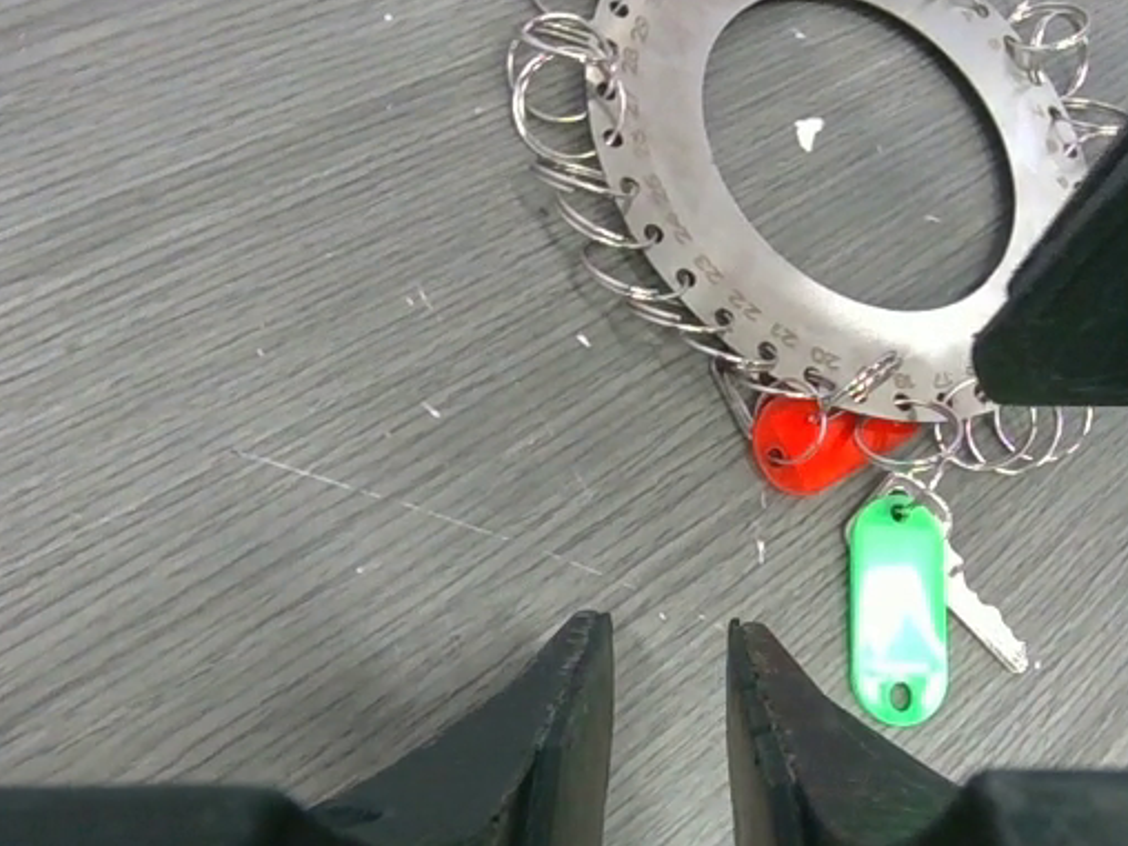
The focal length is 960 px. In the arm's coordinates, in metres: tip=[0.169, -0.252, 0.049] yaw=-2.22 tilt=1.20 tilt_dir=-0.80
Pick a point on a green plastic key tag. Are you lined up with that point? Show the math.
Green plastic key tag: pixel (900, 545)
Spot straight below the gripper: (598, 671)
Error right in the image ≈ 0.064 m
Error up in the image ≈ 0.030 m
Image right, in the arm's axes = (cos(yaw), sin(yaw)) = (cos(-2.22), sin(-2.22)) = (-0.605, -0.797)
Image up, in the arm's axes = (-sin(yaw), cos(yaw)) = (0.797, -0.605)
Move = error right × image right + error up × image up = 0.064 × (-0.605, -0.797) + 0.030 × (0.797, -0.605) = (-0.015, -0.069) m
New position = tip + move = (0.169, -0.252) + (-0.015, -0.069) = (0.154, -0.321) m
Distance to move = √((-0.015)² + (-0.069)²) = 0.071 m
Lined up (within 0.02 m)? 0.071 ≥ 0.02, so no
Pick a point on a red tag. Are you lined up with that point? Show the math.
Red tag: pixel (809, 456)
Spot straight below the gripper: (598, 671)
Error right in the image ≈ 0.043 m
Error up in the image ≈ 0.046 m
Image right, in the arm's axes = (cos(yaw), sin(yaw)) = (cos(-2.22), sin(-2.22)) = (-0.605, -0.797)
Image up, in the arm's axes = (-sin(yaw), cos(yaw)) = (0.797, -0.605)
Move = error right × image right + error up × image up = 0.043 × (-0.605, -0.797) + 0.046 × (0.797, -0.605) = (0.011, -0.062) m
New position = tip + move = (0.169, -0.252) + (0.011, -0.062) = (0.180, -0.314) m
Distance to move = √(0.011² + (-0.062)²) = 0.063 m
Lined up (within 0.02 m)? 0.063 ≥ 0.02, so no
